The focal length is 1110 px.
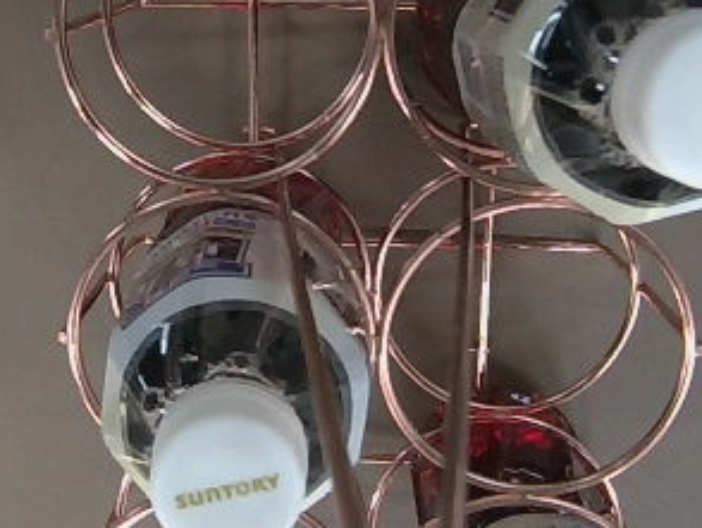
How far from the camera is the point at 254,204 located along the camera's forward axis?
33.1 centimetres

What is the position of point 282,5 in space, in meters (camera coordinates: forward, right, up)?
(0.399, -0.025, 0.094)

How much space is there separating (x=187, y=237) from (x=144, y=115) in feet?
0.45

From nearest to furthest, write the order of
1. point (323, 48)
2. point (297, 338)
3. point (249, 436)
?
point (249, 436), point (297, 338), point (323, 48)

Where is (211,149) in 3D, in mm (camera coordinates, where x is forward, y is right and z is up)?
(411, -52, 43)

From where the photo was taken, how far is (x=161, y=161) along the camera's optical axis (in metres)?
0.42

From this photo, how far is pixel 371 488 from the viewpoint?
1.478 ft

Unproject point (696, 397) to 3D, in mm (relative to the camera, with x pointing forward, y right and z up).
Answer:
(430, 130, -50)

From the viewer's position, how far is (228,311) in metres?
0.24

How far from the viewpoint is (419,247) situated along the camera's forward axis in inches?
16.53

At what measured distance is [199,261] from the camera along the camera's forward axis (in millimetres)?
266

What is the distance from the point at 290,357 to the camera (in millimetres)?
232

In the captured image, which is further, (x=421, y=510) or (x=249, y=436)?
(x=421, y=510)

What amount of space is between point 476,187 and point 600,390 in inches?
3.62

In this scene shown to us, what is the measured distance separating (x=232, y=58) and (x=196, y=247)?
0.479 feet

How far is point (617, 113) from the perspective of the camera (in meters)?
0.20

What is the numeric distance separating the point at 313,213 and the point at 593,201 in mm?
178

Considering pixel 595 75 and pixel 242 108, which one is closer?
pixel 595 75

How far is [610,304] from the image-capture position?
1.386ft

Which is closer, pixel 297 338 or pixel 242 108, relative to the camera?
pixel 297 338

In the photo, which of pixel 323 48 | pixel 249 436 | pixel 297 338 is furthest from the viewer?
pixel 323 48

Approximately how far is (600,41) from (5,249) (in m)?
0.29

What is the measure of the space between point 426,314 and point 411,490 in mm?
73
